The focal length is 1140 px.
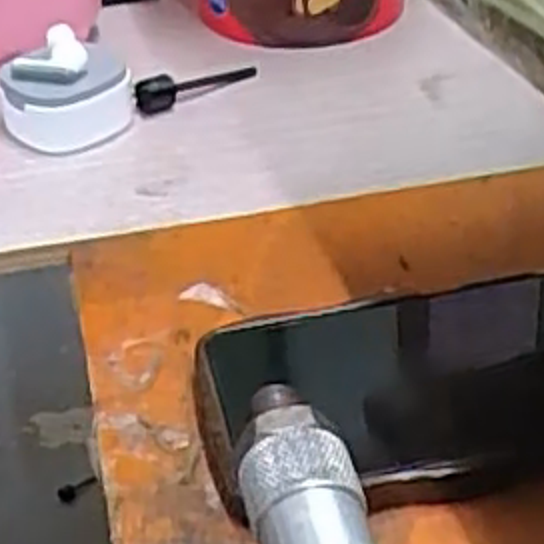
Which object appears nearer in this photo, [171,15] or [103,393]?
[103,393]

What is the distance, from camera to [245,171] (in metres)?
0.466

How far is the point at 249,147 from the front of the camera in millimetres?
482

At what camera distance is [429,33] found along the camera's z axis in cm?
54.0

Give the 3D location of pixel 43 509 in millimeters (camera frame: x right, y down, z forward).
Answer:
(-258, 267, 1268)

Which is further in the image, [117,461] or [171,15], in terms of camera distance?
[171,15]

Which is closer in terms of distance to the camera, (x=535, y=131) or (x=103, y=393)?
(x=103, y=393)

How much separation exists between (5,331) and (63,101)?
3.841ft

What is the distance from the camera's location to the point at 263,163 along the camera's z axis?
0.471 metres

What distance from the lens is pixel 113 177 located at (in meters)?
0.464

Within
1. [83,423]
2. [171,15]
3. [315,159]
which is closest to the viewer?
[315,159]

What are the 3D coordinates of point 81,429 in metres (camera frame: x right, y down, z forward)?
(-0.230, 0.189, 1.360)

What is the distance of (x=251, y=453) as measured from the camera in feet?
0.779

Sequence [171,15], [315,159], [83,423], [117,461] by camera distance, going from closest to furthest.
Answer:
[117,461]
[315,159]
[171,15]
[83,423]

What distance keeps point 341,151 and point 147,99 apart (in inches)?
3.63

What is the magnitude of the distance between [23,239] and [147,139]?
0.282 ft

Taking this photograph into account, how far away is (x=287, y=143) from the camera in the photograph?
48.6 centimetres

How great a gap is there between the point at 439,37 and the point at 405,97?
0.115 ft

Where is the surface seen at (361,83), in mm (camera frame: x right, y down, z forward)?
(41, -88, 534)

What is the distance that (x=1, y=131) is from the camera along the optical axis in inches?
19.64

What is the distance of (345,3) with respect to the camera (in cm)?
54.1

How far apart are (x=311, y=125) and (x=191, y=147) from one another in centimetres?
5.5

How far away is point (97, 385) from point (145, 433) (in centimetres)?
3.0
